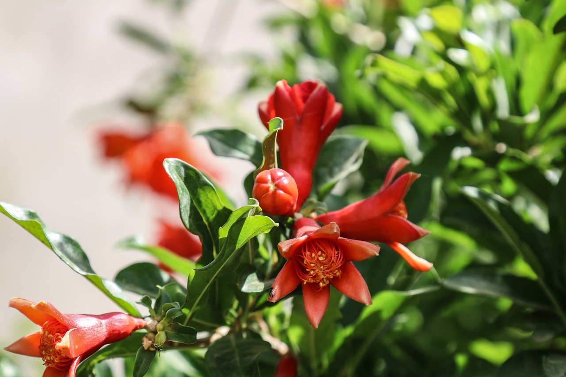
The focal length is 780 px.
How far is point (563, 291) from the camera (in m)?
0.30
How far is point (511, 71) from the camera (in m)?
0.34
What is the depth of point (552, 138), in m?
0.35
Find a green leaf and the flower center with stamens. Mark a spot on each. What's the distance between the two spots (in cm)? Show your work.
Green leaf: at (228, 251), depth ≈ 23.8 cm
Flower center with stamens: at (51, 344), depth ≈ 23.4 cm
Gap across the image ≈ 6.0 cm
Depth gap = 23.8 - 23.4 = 0.4 cm
Total distance = √(gap across the image² + depth gap²) = √(6.0² + 0.4²) = 6.0 cm
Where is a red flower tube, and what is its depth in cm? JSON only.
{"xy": [68, 336], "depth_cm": 22.5}
